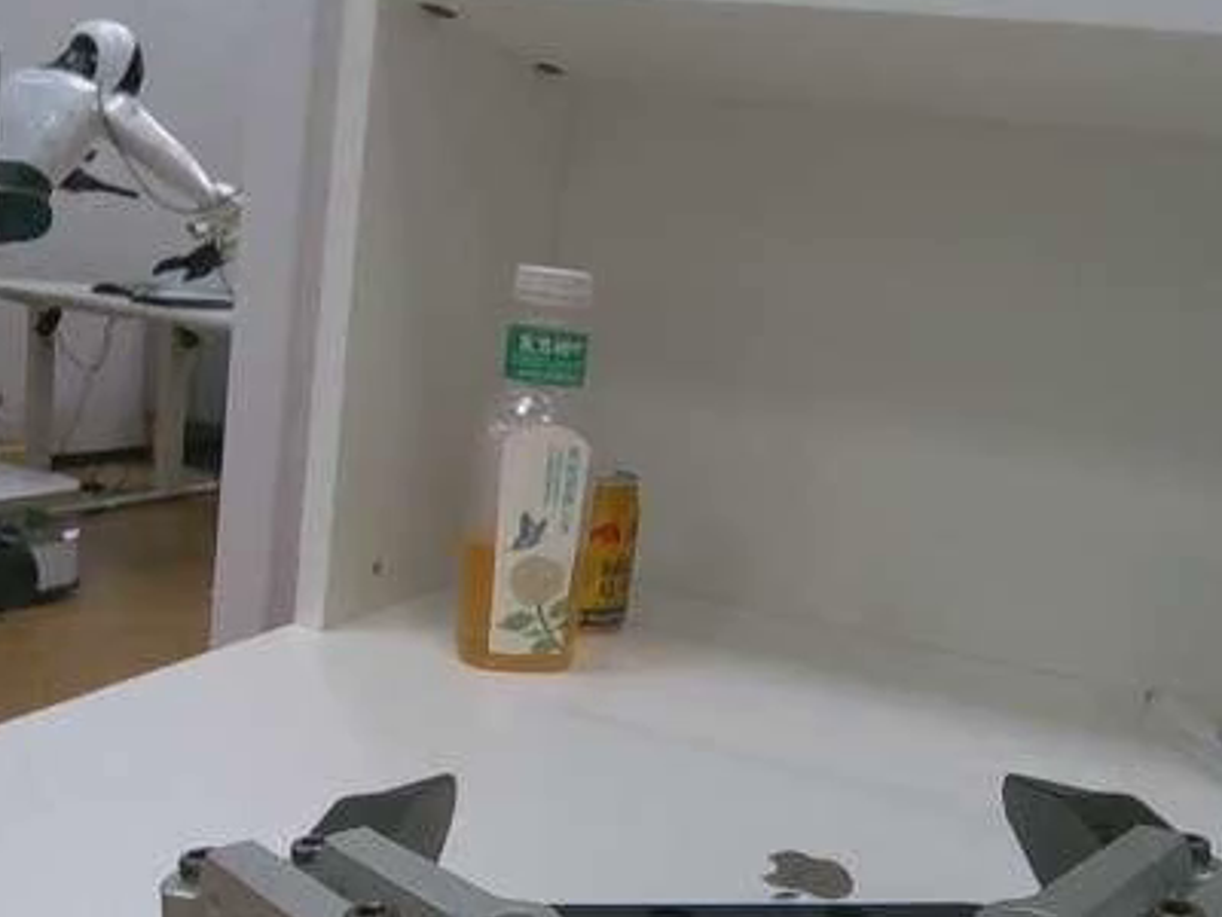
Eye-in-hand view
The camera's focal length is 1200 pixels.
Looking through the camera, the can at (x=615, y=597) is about 0.701 metres away.
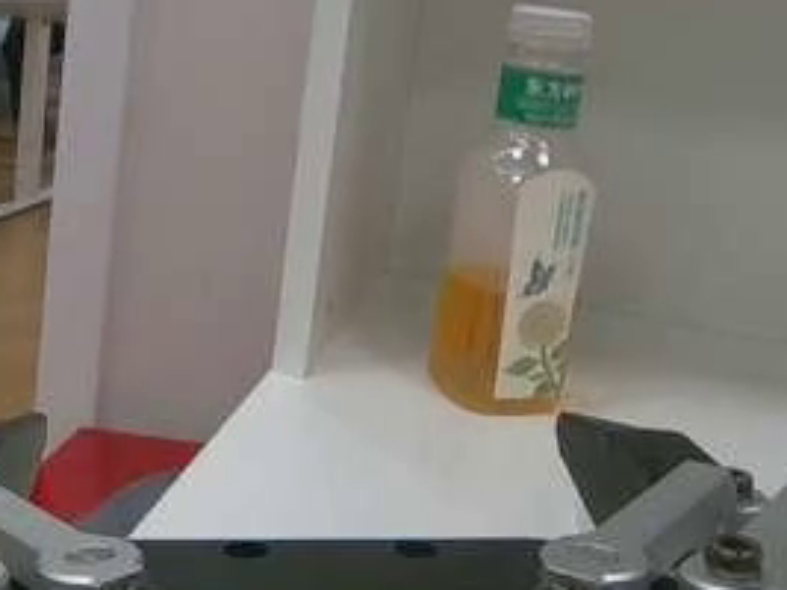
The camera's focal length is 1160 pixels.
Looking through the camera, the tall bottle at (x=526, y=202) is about 0.559 metres away.
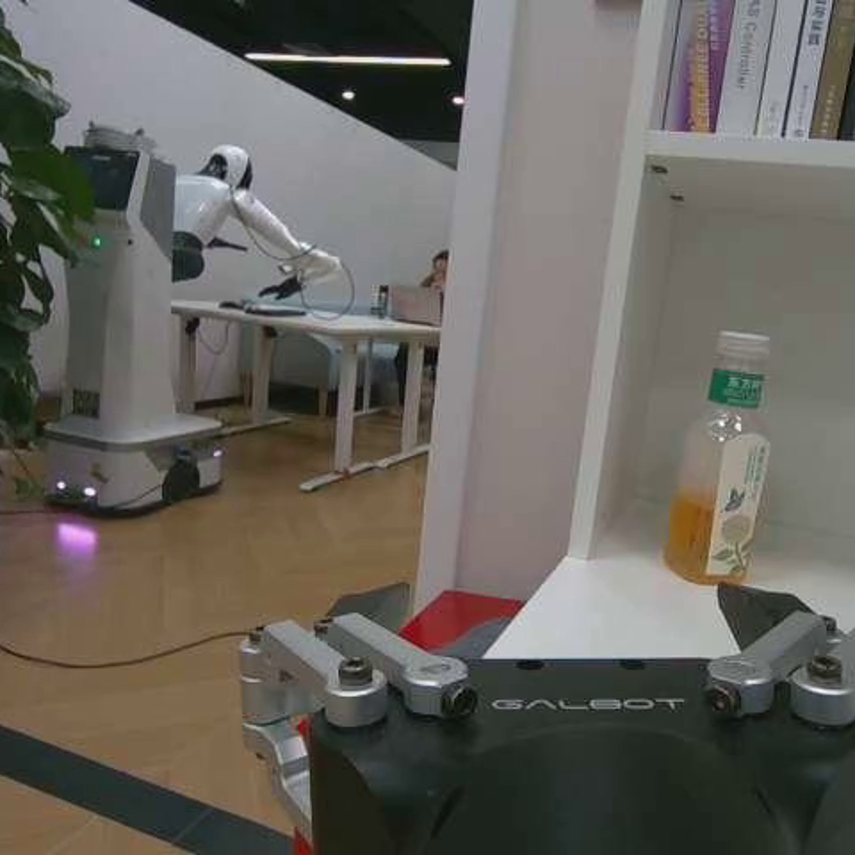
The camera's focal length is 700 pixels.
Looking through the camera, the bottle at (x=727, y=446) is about 0.543 metres away.
